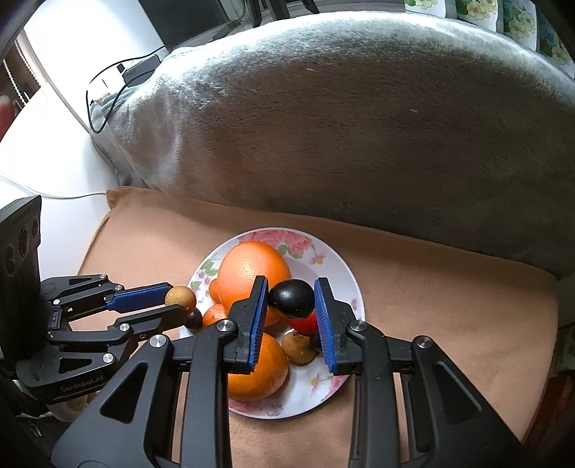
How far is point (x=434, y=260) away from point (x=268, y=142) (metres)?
0.174
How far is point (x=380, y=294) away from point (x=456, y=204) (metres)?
0.100
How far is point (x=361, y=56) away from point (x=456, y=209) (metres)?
0.123
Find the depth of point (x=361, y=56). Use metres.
0.076
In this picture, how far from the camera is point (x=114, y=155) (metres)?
0.347
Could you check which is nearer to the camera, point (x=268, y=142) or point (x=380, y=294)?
point (x=268, y=142)
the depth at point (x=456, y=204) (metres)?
0.125
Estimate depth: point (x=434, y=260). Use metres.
0.170
